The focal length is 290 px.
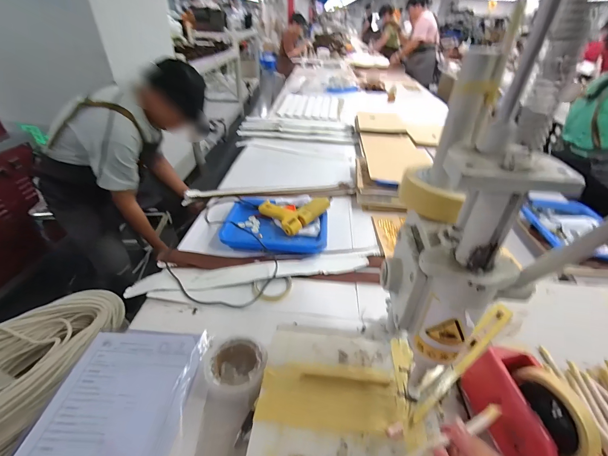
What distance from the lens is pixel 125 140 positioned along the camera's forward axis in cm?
97.5

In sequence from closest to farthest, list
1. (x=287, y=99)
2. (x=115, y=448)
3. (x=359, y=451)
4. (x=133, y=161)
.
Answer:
1. (x=359, y=451)
2. (x=115, y=448)
3. (x=133, y=161)
4. (x=287, y=99)

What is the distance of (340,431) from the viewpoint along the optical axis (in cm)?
39.6

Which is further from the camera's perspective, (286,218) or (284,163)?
(284,163)

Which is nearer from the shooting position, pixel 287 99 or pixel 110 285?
pixel 110 285

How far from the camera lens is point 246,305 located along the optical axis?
24.62 inches

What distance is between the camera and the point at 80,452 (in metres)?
0.413

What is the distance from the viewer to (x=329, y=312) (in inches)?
24.86

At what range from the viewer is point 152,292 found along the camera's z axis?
24.79 inches

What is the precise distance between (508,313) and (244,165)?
982 mm

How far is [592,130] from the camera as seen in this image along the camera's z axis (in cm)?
149.9

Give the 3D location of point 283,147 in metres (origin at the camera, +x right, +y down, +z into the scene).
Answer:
(-0.094, -0.364, 1.336)

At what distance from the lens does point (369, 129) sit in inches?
62.81

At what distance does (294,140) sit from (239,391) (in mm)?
1146

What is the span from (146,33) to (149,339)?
5.772 feet

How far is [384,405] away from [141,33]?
2.010m

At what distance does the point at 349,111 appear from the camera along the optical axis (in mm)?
1906

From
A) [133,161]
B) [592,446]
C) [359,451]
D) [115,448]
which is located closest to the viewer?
[592,446]

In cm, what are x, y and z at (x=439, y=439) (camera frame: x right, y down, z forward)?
(14.7, 22.9, 31.9)

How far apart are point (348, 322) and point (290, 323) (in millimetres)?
122

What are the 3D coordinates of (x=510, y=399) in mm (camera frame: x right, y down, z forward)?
(255, 212, 363)

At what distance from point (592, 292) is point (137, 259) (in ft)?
6.048

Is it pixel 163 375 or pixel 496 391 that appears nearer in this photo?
pixel 496 391
